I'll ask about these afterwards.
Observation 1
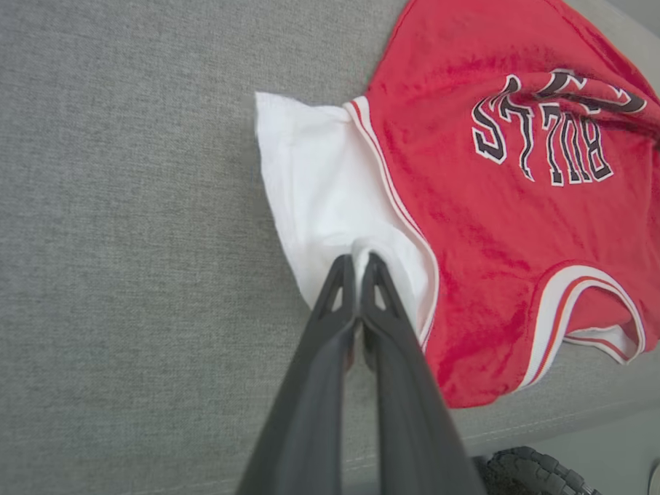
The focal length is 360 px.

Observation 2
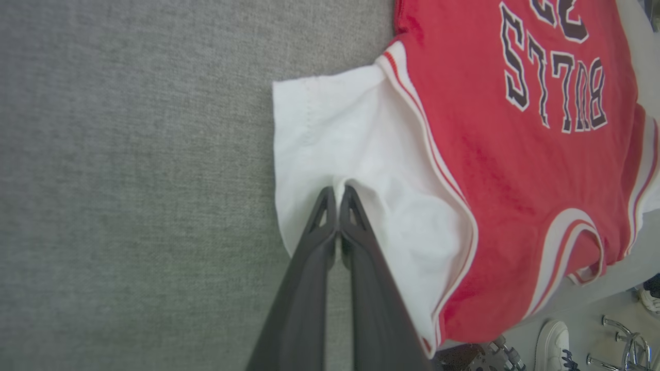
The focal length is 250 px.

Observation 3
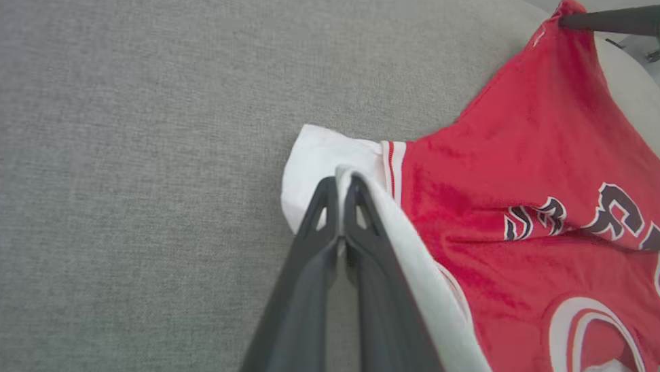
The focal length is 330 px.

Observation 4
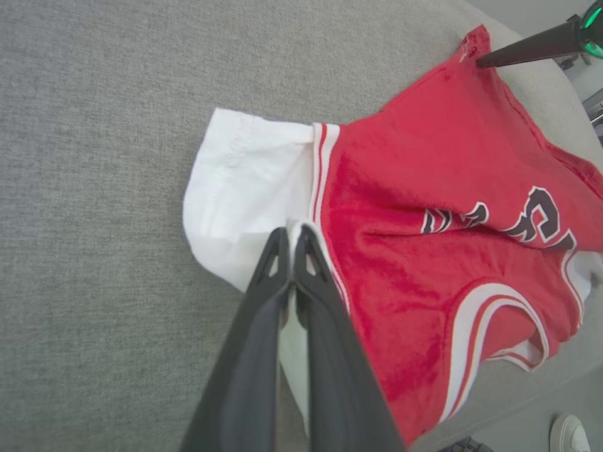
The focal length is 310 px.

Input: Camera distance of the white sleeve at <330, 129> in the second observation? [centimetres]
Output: ~10.9 centimetres
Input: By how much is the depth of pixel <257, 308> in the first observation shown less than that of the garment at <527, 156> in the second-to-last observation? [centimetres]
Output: 9.7 centimetres
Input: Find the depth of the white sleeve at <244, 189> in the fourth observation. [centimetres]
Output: ~14.5 centimetres
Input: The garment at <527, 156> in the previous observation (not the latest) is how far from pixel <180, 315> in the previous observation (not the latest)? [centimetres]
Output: ~26.2 centimetres
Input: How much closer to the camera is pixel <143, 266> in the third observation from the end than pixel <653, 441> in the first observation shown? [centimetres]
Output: 66.3 centimetres
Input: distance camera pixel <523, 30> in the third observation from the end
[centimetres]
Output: ~16.9 centimetres
